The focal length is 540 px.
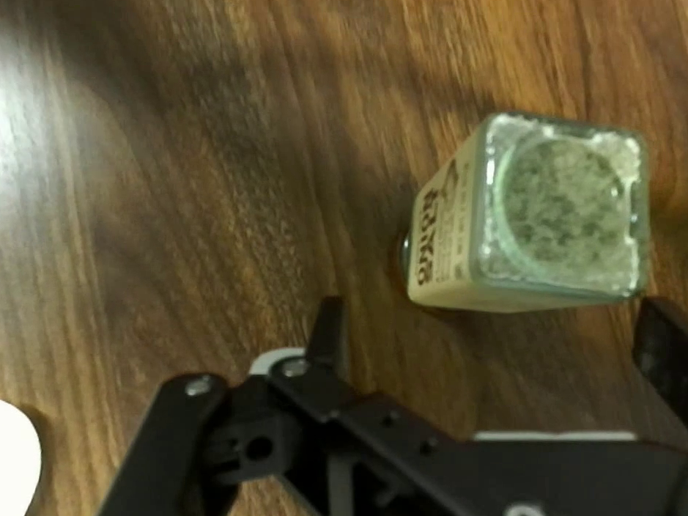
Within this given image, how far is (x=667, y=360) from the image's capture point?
0.442ft

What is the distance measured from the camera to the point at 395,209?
225 millimetres

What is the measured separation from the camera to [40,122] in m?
0.215

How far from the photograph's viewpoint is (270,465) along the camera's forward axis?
0.385 feet

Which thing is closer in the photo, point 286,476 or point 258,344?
point 286,476

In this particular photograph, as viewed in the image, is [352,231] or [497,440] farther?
[352,231]

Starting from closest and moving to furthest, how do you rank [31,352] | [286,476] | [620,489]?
[620,489] < [286,476] < [31,352]

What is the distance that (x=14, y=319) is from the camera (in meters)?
0.205

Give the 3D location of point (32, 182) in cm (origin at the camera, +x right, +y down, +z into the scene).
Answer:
(-11.6, -2.8, 21.2)

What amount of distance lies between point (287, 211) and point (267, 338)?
0.051 metres

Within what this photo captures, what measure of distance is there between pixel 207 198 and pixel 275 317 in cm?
5.4

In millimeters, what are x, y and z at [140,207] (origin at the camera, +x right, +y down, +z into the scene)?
(-78, -20, 215)

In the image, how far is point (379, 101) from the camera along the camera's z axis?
23.0 cm

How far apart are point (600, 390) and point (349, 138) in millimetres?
152

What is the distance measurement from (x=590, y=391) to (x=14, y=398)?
0.223m

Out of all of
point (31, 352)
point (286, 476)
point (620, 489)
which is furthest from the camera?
point (31, 352)

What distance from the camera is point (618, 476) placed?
84 mm

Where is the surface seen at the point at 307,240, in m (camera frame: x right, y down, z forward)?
(-0.015, -0.007, 0.219)

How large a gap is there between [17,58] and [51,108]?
2.3cm

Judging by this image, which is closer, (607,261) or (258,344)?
(607,261)

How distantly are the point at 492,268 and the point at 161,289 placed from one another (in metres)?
0.139

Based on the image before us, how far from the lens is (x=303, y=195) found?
0.222 meters

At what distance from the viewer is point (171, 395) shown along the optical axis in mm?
107
